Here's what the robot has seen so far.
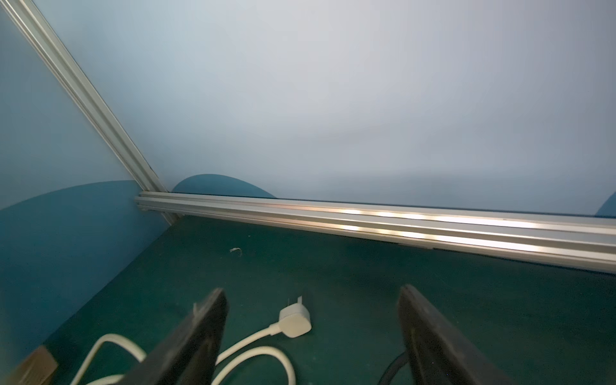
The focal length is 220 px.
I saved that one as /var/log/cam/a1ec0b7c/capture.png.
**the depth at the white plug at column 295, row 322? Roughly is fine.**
27 cm

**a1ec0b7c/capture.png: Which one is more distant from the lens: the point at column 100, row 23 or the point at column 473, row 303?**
the point at column 100, row 23

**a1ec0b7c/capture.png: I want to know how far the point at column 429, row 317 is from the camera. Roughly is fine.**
7 cm

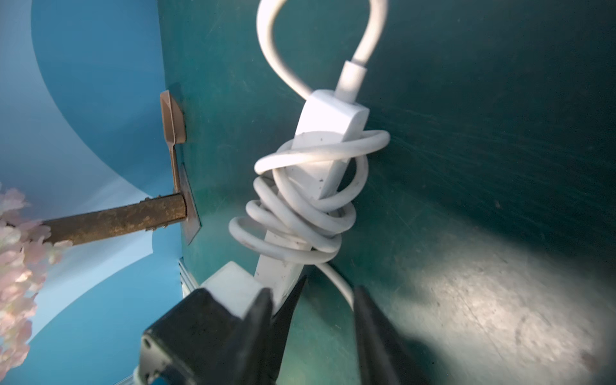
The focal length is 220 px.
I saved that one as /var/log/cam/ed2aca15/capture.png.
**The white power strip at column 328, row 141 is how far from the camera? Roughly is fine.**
10 cm

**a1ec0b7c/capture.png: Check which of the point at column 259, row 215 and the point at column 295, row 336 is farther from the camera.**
the point at column 259, row 215

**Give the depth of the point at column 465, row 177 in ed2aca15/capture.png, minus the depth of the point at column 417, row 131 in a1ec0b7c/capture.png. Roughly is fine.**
-15 cm

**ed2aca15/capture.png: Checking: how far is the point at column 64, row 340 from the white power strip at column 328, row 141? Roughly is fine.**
83 cm

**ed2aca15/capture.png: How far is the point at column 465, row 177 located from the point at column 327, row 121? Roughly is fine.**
8 cm

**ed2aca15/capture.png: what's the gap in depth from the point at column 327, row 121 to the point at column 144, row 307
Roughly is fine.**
52 cm

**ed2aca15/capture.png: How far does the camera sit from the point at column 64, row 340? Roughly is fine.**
53 cm

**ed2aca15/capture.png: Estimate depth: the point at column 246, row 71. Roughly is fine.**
24 cm

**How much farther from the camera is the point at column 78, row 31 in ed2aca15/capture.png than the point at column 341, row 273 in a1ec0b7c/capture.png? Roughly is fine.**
11 cm

